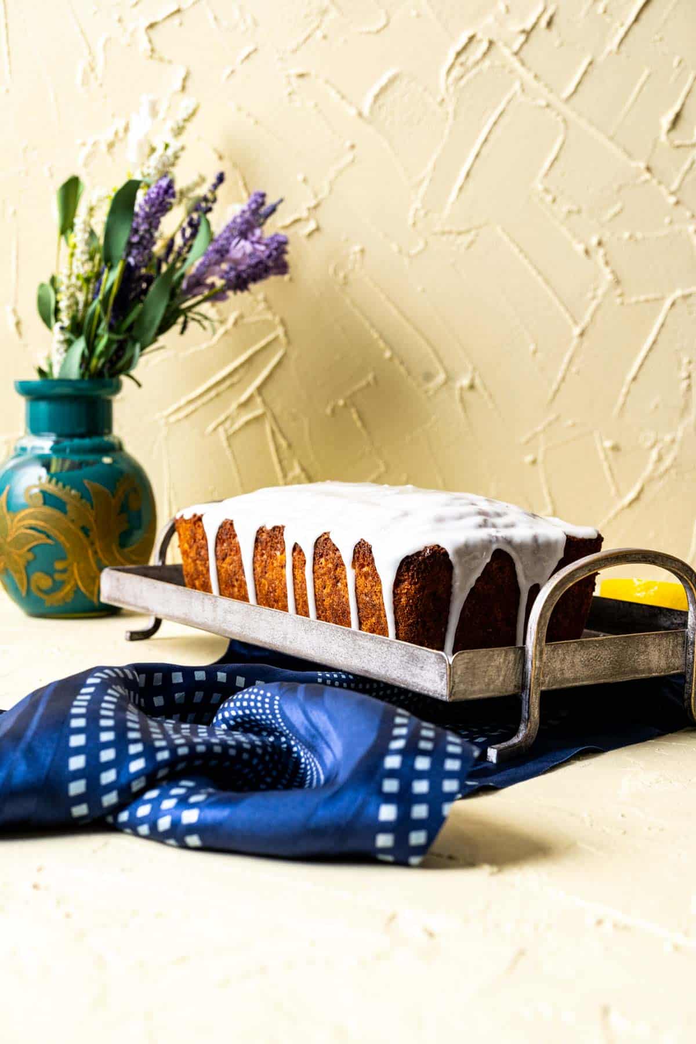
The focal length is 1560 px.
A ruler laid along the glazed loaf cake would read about 200 mm.
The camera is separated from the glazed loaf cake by 717 mm.
